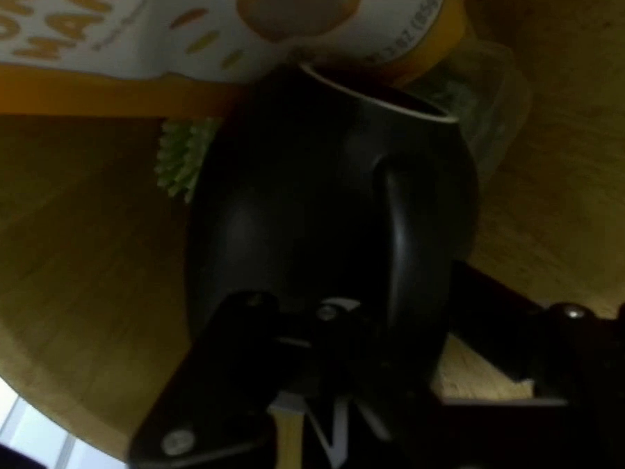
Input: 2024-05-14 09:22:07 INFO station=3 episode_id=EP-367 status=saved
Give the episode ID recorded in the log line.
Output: The episode ID is EP-367.
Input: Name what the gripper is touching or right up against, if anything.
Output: Apparently a black mug
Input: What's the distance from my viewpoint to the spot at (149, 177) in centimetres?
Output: Around 23.2 centimetres
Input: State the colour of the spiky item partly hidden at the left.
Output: The spiky item is green.
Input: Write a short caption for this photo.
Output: Black mug on a round wooden surface
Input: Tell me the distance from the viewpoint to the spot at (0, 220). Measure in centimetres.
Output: Around 16.7 centimetres
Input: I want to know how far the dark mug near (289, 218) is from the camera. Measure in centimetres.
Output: Around 15.0 centimetres
